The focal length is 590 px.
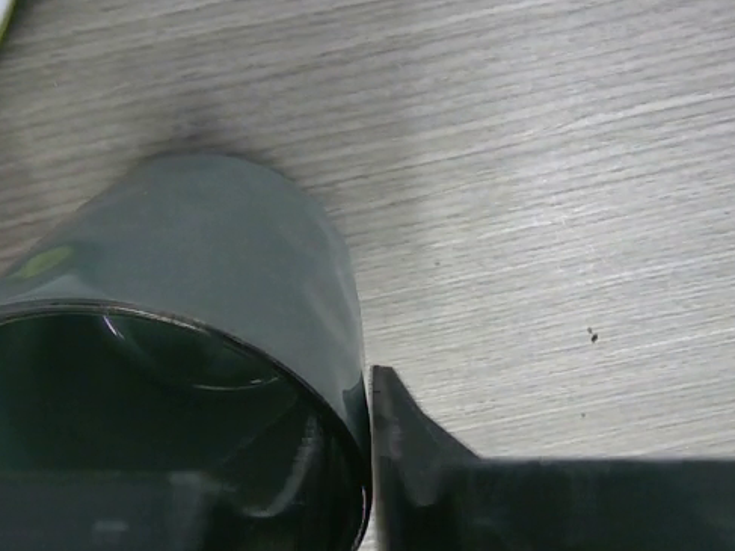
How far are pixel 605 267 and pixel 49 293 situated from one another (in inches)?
6.51

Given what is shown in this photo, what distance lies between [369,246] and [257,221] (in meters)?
0.06

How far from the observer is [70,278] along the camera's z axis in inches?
3.74

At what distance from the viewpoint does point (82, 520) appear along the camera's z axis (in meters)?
0.03

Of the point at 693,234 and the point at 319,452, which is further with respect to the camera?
the point at 693,234

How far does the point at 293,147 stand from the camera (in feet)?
0.57

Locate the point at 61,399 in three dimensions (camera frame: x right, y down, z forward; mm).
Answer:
(-76, 31, 144)

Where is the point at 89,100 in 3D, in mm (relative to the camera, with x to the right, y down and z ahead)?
(-78, -49, 167)

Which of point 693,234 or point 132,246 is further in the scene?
point 693,234

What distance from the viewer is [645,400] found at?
21.7cm

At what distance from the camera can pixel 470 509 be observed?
0.130ft

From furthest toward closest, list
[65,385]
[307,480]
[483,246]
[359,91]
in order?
[483,246] → [359,91] → [65,385] → [307,480]

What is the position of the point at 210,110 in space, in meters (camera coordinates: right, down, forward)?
(-0.044, -0.046, 0.170)

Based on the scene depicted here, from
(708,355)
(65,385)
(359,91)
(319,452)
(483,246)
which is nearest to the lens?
(319,452)

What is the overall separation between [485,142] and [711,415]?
14.1 cm

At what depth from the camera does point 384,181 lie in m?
0.18

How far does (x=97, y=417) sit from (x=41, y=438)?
1.7 cm

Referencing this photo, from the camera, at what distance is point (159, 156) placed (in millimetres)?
174

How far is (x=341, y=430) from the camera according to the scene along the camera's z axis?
102 mm

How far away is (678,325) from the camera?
20.6cm

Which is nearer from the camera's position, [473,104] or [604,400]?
[473,104]

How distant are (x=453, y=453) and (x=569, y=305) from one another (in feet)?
0.41
